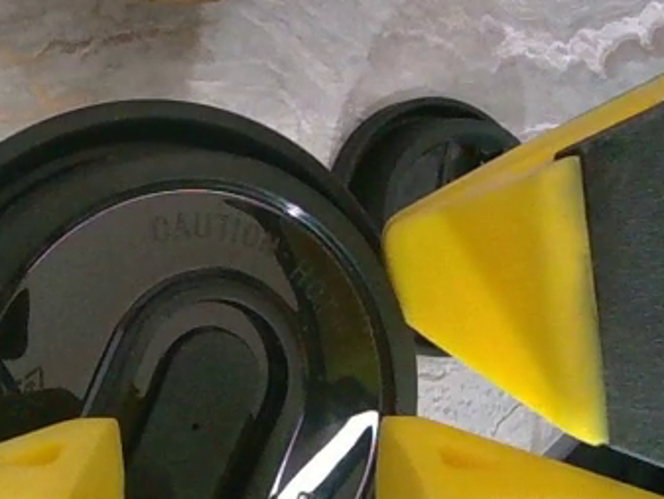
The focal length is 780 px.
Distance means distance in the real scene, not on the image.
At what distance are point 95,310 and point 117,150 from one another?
0.02 metres

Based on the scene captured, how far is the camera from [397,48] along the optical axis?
0.28m

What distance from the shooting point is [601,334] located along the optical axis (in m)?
0.10

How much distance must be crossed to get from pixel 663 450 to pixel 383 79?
0.19m

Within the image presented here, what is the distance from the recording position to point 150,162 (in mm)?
113

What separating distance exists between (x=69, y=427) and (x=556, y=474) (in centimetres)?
5.1

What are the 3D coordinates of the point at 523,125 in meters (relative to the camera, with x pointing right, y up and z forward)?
(0.073, 0.048, 0.305)

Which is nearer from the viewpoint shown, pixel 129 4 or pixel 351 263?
pixel 351 263

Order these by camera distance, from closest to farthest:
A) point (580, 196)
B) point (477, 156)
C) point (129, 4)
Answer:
point (580, 196) → point (129, 4) → point (477, 156)

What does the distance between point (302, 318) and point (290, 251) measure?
1.1cm

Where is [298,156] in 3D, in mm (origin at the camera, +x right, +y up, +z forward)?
(-6, 16, 130)

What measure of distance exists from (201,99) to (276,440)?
0.475ft

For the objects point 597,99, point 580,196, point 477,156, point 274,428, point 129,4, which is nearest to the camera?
point 580,196

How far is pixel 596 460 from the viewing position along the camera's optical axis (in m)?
0.31

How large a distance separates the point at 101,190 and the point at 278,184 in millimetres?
29

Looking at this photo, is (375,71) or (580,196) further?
(375,71)

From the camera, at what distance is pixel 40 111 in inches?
8.29

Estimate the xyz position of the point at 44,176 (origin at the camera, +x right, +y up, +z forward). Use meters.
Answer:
(-0.042, 0.011, 0.109)

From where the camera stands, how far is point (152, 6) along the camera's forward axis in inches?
8.99

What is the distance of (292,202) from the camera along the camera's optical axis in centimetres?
12.5

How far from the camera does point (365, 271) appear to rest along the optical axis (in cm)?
12.9

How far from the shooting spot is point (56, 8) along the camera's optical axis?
213mm
